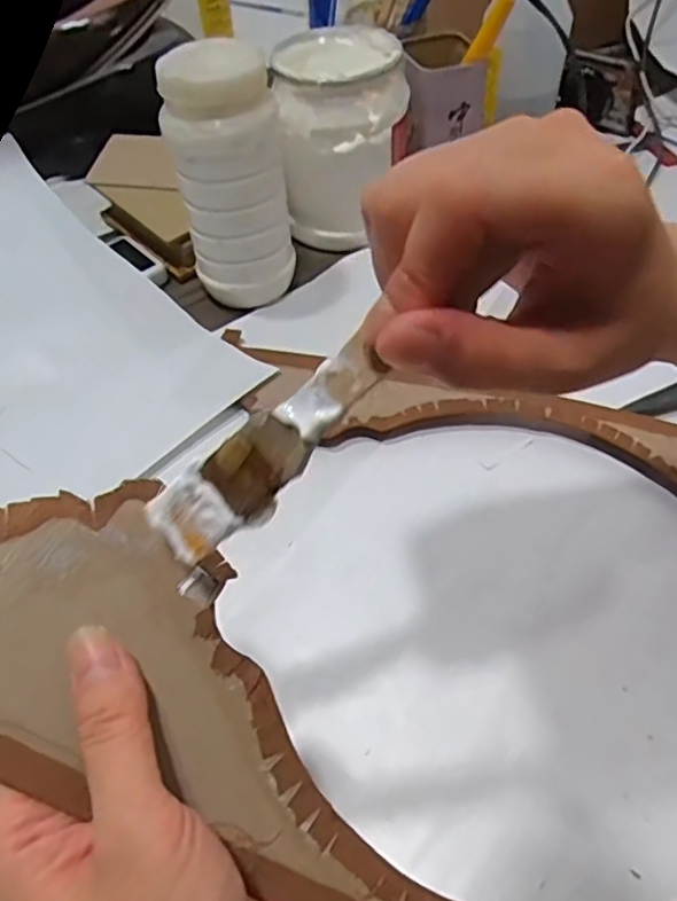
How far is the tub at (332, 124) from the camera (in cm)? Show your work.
Edge pixels: (333, 27), (362, 248)
Actual size ≈ 19.3 cm
Size in pixels = √((362 − 333)² + (248 − 27)²) = 223 px
Focal length ≈ 680 px
Distance from the camera = focal length × actual size / size in pixels = 680 × 19.3 / 223 = 58.9 cm
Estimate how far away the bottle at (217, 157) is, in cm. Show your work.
Edge pixels: (200, 39), (268, 305)
Actual size ≈ 20.8 cm
Size in pixels = √((268 − 200)² + (305 − 39)²) = 275 px
Distance from the camera = focal length × actual size / size in pixels = 680 × 20.8 / 275 = 51.4 cm
